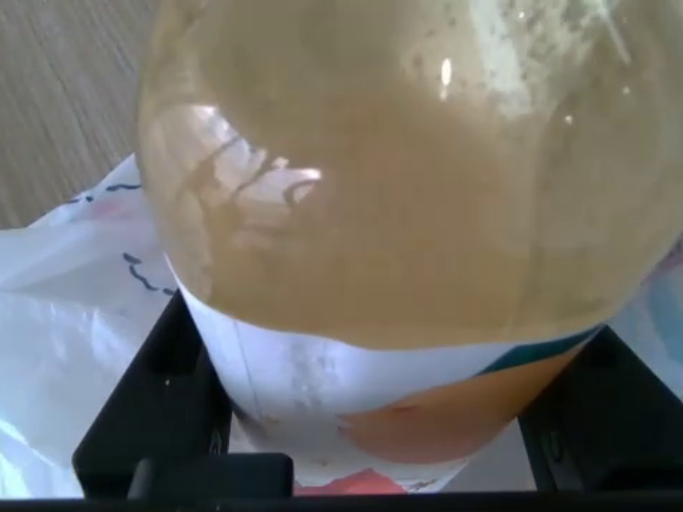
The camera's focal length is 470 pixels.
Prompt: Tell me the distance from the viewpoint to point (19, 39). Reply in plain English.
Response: Roughly 246 millimetres.

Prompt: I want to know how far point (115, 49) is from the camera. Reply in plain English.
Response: About 250 millimetres from the camera.

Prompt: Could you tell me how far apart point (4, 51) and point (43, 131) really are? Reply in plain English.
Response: Close to 62 millimetres.

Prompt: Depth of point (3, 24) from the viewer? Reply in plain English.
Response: It's about 250 millimetres away.

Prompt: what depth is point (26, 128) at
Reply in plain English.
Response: Looks like 223 millimetres.

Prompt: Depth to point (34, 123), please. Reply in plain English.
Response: Somewhere near 225 millimetres.

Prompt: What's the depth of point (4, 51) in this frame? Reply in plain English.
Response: Somewhere near 242 millimetres.

